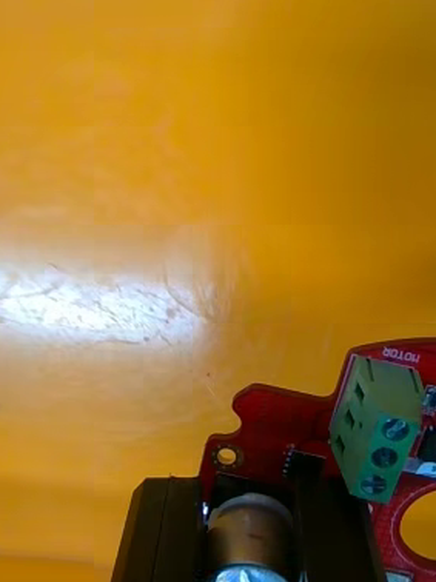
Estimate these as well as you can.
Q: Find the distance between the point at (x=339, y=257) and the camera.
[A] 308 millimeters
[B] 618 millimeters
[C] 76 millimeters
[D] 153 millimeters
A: D
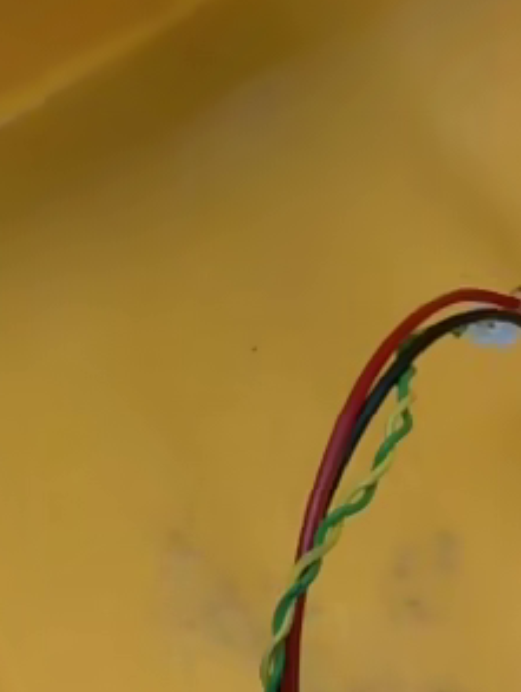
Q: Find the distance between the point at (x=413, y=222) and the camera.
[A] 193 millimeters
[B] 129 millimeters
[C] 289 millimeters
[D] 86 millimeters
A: A
